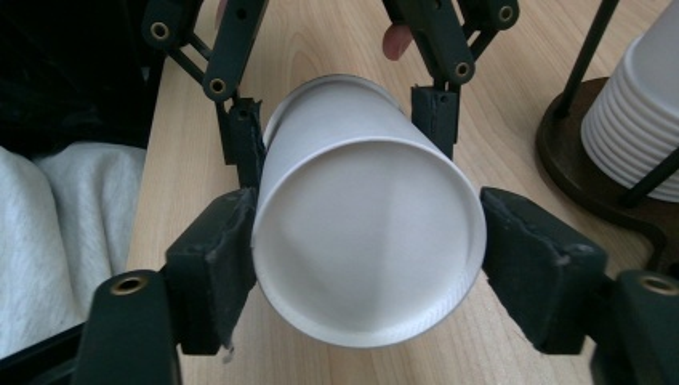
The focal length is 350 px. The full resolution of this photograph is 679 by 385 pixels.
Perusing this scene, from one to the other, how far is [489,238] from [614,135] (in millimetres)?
134

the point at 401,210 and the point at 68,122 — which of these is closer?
the point at 401,210

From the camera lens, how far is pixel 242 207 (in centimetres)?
8.4

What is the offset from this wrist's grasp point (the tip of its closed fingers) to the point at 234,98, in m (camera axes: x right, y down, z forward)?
(-0.046, -0.040, 0.011)

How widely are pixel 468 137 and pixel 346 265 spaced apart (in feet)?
0.571

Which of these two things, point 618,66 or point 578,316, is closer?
point 578,316

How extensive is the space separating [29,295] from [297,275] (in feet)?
0.615

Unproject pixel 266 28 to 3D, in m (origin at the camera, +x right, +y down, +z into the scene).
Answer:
(-0.068, -0.154, 0.326)

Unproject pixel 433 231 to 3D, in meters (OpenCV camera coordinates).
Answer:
(0.022, 0.009, 0.080)

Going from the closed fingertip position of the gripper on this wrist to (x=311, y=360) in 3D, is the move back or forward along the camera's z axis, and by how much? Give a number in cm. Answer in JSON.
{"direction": "forward", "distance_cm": 5.5}

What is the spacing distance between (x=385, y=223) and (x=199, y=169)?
0.655 feet

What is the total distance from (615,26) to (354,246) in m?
0.305

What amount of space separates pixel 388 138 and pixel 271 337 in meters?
0.142

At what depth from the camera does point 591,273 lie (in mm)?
65

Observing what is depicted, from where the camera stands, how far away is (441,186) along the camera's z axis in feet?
0.248

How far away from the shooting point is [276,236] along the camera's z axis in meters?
0.078

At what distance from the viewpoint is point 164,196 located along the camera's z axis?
23.6cm

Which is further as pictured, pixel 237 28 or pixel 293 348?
pixel 293 348

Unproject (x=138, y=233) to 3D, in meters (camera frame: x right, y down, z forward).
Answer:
(-0.129, 0.027, 0.223)

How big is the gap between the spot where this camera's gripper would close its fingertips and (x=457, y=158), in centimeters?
12.7

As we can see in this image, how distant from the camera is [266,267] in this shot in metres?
0.080

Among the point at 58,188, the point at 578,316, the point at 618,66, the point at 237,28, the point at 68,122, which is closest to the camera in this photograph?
the point at 578,316

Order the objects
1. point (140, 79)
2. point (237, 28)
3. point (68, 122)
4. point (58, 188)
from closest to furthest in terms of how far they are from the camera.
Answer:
point (237, 28) → point (58, 188) → point (68, 122) → point (140, 79)

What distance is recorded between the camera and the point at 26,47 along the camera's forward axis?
0.796 feet

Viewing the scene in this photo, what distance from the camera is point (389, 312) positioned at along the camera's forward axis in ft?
0.279

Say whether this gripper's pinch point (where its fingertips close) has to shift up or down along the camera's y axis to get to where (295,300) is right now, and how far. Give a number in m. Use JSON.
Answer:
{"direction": "down", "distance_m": 0.019}

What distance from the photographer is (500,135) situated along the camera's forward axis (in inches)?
8.73
